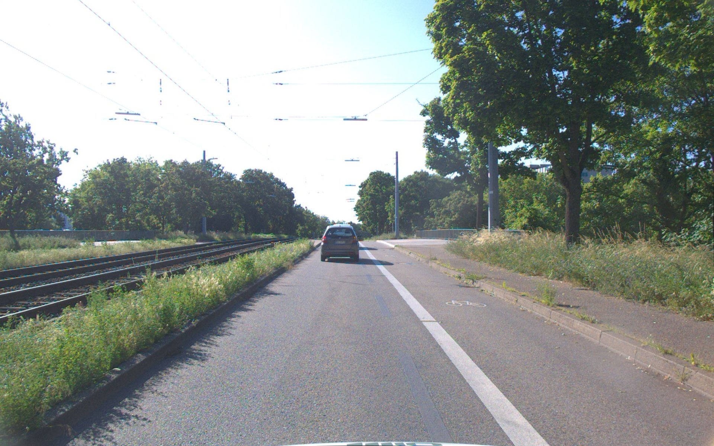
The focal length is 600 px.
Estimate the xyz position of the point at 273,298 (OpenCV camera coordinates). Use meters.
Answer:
(-1.86, 1.57, 12.51)

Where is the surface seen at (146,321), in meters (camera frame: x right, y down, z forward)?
(-2.60, 1.17, 7.22)

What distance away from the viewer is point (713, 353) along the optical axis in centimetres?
664

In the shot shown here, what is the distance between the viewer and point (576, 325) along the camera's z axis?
912 centimetres

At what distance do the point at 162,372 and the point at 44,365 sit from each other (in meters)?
1.35

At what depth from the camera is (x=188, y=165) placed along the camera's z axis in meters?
69.9

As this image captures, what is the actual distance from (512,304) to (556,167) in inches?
262

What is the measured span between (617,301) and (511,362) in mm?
4807

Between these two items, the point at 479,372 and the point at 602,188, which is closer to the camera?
the point at 479,372

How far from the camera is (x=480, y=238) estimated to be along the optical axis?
24.1 meters

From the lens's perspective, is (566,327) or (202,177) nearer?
(566,327)

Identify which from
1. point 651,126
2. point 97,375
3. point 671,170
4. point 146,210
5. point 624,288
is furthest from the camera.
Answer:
point 146,210

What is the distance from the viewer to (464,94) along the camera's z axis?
1776cm

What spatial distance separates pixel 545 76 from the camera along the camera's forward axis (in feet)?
54.9

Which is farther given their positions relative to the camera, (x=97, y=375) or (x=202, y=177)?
(x=202, y=177)

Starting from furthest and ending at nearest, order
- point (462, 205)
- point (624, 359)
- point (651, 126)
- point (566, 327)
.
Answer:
point (462, 205) → point (651, 126) → point (566, 327) → point (624, 359)

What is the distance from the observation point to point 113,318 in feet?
21.4

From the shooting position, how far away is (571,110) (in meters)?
15.1

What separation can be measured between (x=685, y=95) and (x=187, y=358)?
1812 cm

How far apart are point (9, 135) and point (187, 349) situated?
85285mm

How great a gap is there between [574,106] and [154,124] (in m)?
18.6

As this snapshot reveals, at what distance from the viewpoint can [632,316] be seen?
9161 mm

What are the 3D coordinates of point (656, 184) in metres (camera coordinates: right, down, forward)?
(11.68, -1.31, 23.86)
